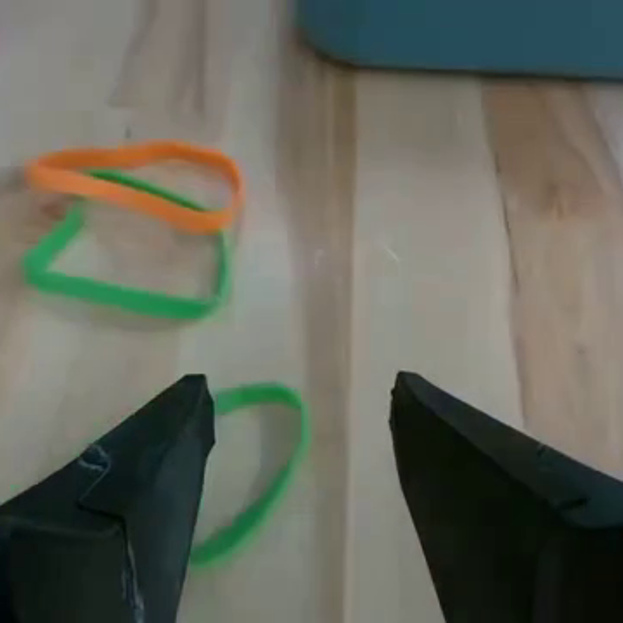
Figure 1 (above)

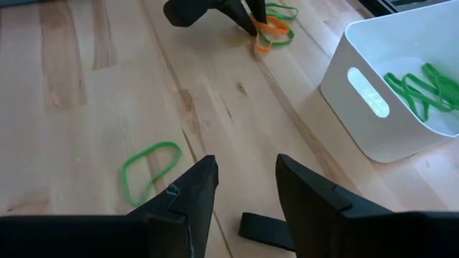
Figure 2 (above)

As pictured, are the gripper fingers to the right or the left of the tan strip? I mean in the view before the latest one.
left
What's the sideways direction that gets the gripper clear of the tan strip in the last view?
right
